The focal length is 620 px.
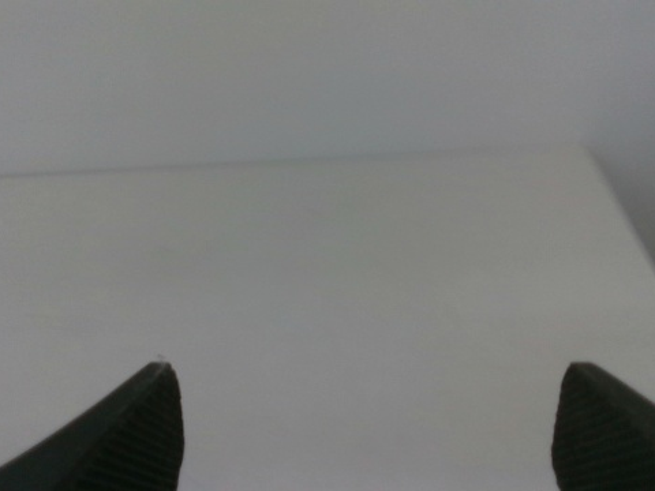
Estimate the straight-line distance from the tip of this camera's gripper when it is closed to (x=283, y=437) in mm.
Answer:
256

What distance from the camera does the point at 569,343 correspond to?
402 millimetres

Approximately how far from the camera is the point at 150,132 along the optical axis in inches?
24.74

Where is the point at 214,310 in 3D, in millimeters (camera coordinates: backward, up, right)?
(-447, -47, -81)

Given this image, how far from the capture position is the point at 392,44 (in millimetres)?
569

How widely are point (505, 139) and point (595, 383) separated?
56.0 cm

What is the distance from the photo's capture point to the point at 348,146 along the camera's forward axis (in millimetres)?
637

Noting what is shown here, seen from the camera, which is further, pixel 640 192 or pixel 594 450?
pixel 640 192

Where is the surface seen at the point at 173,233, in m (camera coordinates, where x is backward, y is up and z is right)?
(-0.526, 0.010, -0.130)

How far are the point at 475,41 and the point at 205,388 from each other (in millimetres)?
392

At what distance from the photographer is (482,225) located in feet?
1.656

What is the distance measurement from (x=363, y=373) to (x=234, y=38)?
340mm

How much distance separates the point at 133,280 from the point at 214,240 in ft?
0.240

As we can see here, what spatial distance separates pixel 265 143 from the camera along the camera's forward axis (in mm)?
636

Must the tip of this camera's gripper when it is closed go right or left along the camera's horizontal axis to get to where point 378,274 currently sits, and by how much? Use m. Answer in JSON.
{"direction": "right", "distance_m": 0.031}

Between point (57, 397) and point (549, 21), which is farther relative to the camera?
point (549, 21)

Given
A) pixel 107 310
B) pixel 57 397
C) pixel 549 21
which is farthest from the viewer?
pixel 549 21

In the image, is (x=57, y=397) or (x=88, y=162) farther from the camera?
(x=88, y=162)

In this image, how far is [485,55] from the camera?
57.4cm

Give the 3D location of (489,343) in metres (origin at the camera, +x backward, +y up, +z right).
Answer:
(-0.405, -0.064, 0.106)

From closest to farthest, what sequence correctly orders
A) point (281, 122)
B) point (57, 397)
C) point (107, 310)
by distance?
point (57, 397) → point (107, 310) → point (281, 122)

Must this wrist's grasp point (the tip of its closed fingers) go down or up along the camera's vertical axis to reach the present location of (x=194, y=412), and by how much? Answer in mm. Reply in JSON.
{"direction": "down", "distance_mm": 70}

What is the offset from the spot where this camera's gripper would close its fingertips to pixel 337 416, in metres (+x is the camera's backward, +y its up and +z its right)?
(-0.251, -0.071, -0.002)

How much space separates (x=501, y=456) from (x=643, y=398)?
0.263 meters

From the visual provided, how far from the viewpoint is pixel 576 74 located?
58.6cm

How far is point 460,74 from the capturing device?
58.7cm

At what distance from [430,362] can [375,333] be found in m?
0.043
